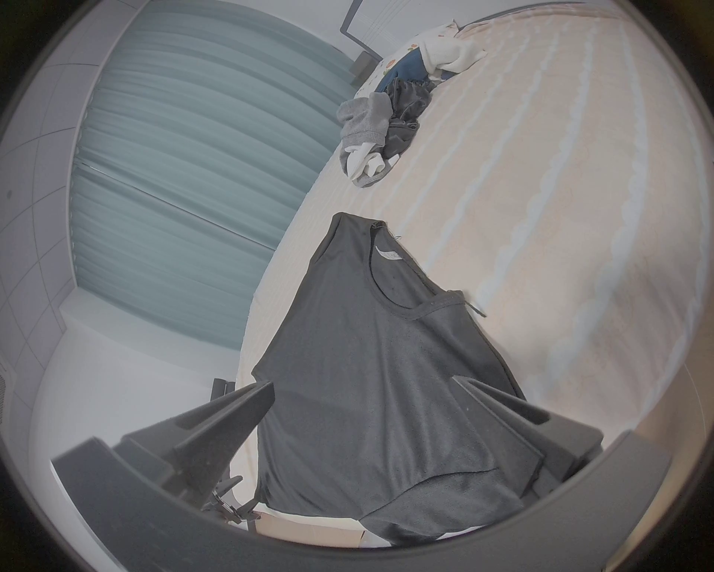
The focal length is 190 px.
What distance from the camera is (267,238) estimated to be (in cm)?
162.8

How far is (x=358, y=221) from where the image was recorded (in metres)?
0.340

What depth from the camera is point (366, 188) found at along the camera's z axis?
1.333ft

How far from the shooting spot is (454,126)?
9.05 inches

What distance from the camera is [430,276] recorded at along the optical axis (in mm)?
191

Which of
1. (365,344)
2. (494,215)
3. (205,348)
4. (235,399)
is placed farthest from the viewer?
(205,348)

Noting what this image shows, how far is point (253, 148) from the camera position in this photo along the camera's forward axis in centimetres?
117.5

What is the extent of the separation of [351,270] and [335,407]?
202 mm

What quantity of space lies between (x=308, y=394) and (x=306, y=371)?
4.3cm

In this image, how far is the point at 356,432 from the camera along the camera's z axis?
18.4cm

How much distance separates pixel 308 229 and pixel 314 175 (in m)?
1.022

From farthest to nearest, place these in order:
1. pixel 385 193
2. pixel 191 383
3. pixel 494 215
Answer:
pixel 191 383, pixel 385 193, pixel 494 215

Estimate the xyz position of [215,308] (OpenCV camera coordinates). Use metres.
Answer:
(-1.583, 0.253, 1.867)

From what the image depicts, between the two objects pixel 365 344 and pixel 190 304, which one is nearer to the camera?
pixel 365 344

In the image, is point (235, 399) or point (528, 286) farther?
point (528, 286)

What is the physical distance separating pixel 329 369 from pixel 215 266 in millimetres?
1915

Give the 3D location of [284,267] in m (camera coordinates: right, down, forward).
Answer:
(-0.308, -0.076, 0.796)

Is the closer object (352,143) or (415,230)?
(415,230)

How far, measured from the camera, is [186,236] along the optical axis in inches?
53.22

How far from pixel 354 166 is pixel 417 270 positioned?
29.4 centimetres

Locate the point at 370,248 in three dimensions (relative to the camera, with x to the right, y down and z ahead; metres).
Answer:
(0.021, -0.055, 0.280)

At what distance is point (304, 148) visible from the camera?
4.257 feet

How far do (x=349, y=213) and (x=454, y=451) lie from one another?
40.6 cm
